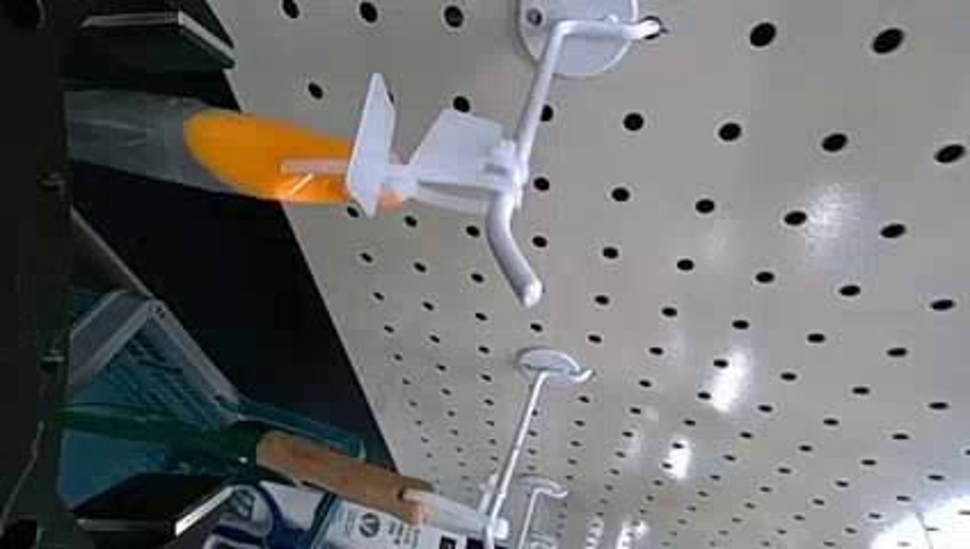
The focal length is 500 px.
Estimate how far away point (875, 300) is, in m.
0.181
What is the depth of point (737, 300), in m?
0.199
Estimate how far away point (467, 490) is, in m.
0.451
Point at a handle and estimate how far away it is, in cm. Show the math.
Location: (291, 456)
Edge pixels: (337, 493), (351, 459)
Apparent size = sqrt((351 - 337)^2 + (493 - 459)^2) = 37 px
Actual size: about 1.6 cm
Distance from the camera = focal length * actual size / apparent size = 500 * 1.6 / 37 = 21.6 cm
